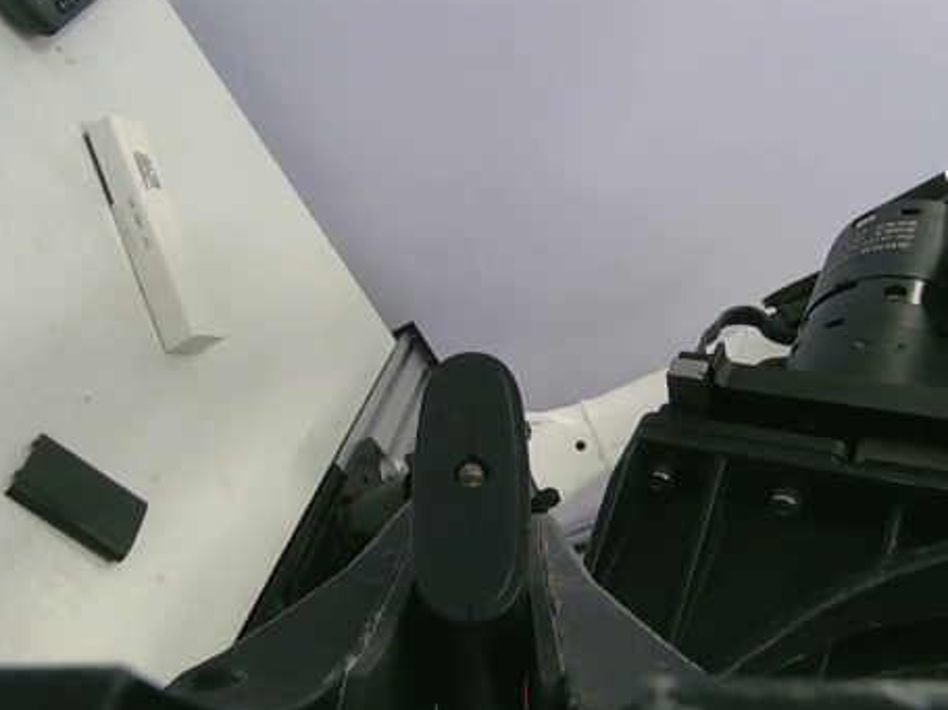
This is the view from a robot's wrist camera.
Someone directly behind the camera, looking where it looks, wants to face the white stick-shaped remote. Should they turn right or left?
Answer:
left
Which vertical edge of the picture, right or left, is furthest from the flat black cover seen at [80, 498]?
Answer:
right
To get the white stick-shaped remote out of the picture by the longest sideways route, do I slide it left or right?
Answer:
right
